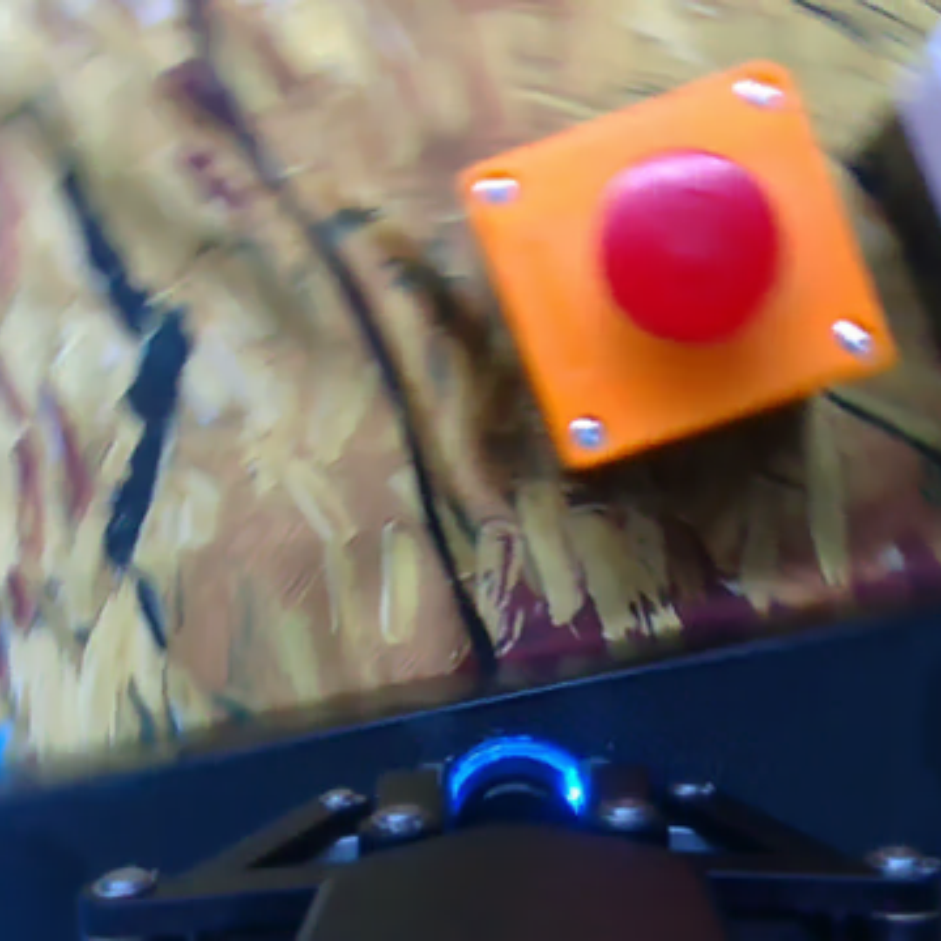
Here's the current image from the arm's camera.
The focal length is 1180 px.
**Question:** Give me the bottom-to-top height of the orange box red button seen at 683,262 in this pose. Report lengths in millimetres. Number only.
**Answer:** 86

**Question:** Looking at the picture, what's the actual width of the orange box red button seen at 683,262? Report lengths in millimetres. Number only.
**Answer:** 77

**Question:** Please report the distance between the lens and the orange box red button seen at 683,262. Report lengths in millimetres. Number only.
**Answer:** 235

